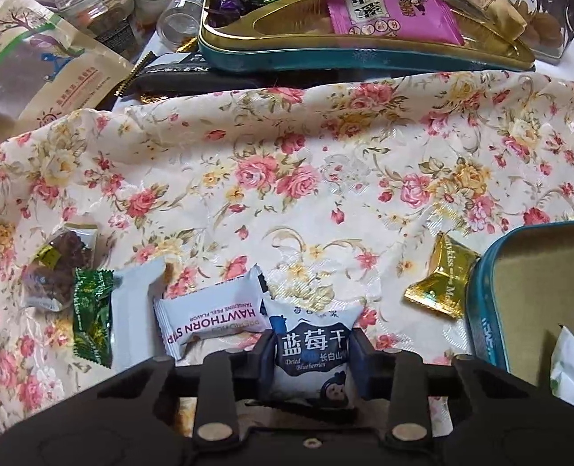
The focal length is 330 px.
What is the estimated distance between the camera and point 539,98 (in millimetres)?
211

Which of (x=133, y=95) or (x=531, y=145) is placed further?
(x=133, y=95)

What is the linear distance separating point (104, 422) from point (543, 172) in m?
0.290

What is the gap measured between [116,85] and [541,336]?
37.2 cm

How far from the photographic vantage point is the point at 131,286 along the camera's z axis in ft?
0.554

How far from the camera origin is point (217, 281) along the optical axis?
184 mm

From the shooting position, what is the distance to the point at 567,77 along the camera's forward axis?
0.877 feet

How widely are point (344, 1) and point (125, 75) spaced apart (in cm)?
20.2

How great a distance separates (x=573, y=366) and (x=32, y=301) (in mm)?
317

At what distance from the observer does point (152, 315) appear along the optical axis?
162mm

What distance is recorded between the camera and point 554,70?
271 mm

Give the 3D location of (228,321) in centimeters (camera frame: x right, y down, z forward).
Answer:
(-3.0, 4.5, 16.3)

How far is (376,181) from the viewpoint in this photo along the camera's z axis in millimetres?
205

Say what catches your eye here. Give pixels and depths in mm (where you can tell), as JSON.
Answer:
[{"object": "teal tin", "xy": [482, 315], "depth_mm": 139}, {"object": "floral cloth", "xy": [306, 178], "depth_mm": 210}, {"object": "large pouch", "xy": [25, 75]}, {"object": "white hawthorn strip packet", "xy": [213, 315], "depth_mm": 164}, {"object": "gold candy", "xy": [442, 283], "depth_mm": 159}, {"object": "green candy", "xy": [92, 315], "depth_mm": 166}]

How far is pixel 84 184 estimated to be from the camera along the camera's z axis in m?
0.218

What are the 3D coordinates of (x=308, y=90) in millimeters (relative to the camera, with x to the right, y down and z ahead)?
(12, -87, 189)

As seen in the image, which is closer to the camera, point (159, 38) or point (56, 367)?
point (56, 367)

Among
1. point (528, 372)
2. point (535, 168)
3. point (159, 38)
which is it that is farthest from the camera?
point (159, 38)
